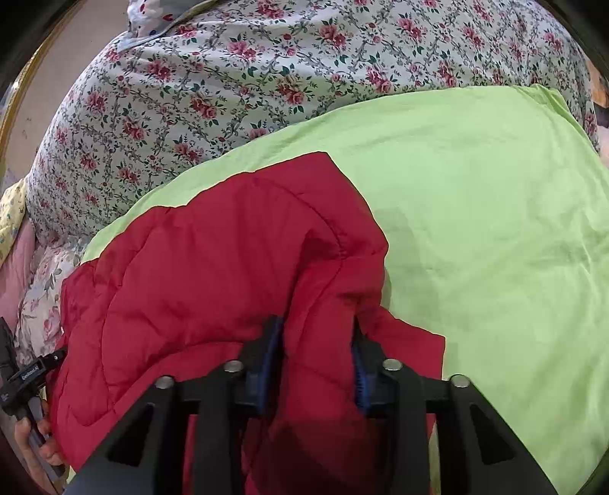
* **the rose-print bedspread at [228, 88] z-depth:** 28.3 centimeters
* **pixel of the jacket:** [198, 274]
